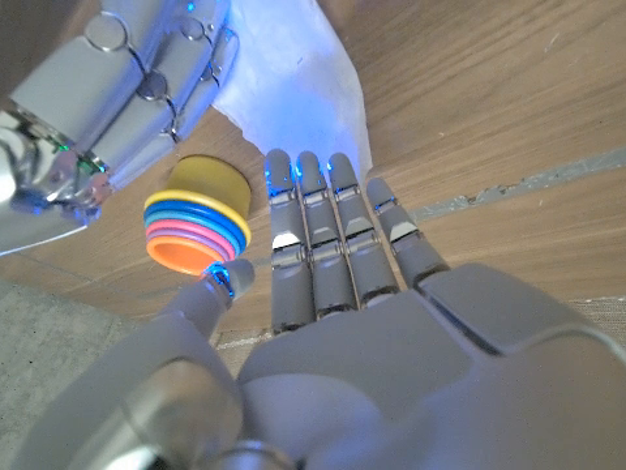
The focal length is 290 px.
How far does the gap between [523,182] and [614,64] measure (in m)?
0.084

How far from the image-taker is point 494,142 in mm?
196

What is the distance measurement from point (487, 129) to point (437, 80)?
0.166ft

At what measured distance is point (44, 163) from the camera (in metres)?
0.112

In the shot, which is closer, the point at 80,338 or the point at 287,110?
the point at 287,110

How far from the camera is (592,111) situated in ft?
0.557

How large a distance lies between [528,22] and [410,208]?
5.68 inches

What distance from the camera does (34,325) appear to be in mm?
699

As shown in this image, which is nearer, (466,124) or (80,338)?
(466,124)

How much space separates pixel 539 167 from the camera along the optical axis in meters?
0.209

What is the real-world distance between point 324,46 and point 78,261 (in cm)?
54.9

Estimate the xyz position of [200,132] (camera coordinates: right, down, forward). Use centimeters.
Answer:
(-8.6, -7.2, 22.6)

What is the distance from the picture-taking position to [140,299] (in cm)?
65.4

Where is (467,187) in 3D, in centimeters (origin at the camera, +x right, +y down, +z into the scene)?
(12.4, -3.5, 23.3)

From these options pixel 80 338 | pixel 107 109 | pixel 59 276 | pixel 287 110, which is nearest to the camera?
pixel 107 109

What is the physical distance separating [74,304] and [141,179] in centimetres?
70.1

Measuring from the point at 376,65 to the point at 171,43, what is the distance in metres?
0.105

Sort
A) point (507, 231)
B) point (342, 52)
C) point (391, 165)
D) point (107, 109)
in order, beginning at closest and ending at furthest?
point (107, 109), point (342, 52), point (391, 165), point (507, 231)

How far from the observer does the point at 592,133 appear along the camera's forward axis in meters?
0.182

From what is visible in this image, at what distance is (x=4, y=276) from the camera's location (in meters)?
0.649

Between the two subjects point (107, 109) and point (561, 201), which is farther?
point (561, 201)

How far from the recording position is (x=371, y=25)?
0.151 metres

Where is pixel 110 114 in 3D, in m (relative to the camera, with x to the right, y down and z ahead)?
(-0.082, -0.045, 0.121)
